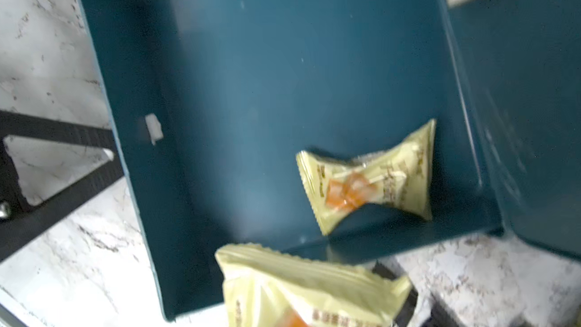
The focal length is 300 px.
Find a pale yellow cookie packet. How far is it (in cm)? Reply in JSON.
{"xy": [386, 178], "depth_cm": 16.9}
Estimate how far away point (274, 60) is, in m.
0.200
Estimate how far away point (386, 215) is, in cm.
19.5
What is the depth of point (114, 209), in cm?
20.4
